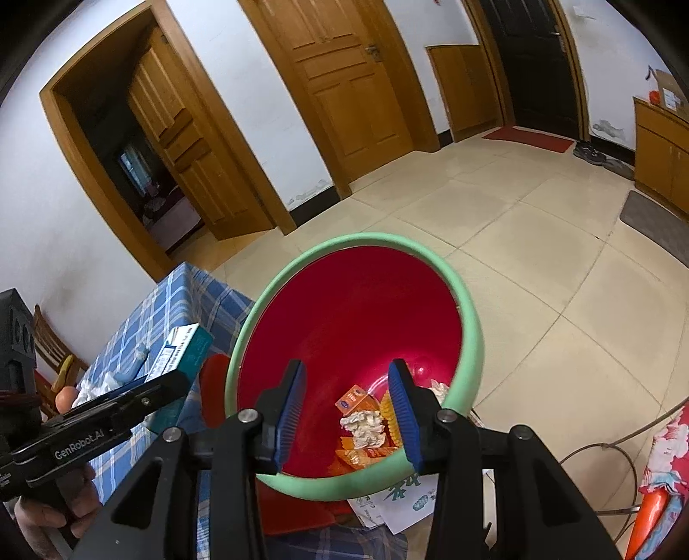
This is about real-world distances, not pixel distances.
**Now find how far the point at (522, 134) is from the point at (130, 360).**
2.76 m

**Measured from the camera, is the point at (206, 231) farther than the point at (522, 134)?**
Yes

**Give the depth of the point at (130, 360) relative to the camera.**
0.31 m

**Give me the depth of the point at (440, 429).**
0.07 m

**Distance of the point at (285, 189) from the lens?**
1.51 m

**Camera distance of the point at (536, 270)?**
0.77 m

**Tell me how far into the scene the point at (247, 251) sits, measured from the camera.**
1.76 m

